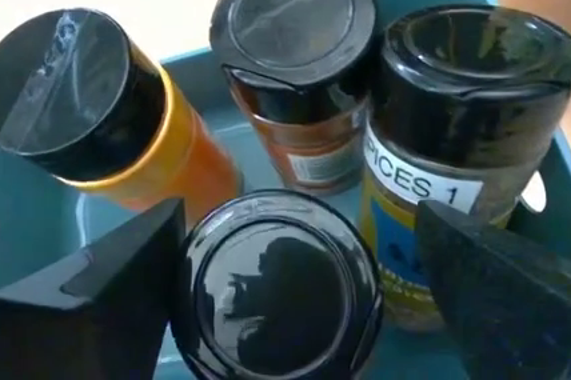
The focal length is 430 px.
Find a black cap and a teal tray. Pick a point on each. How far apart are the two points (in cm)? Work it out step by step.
Black cap: pixel (278, 314), depth ~ 8.2 cm
Teal tray: pixel (43, 219), depth ~ 20.8 cm
Offset across the image ~ 10.6 cm
Depth offset = 20.8 - 8.2 = 12.6 cm
Straight-line distance = sqrt(offset across the image**2 + depth offset**2) = sqrt(10.6**2 + 12.6**2) = 16.5 cm
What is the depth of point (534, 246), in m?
0.079
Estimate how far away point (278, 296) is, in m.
0.083
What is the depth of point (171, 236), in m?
0.091
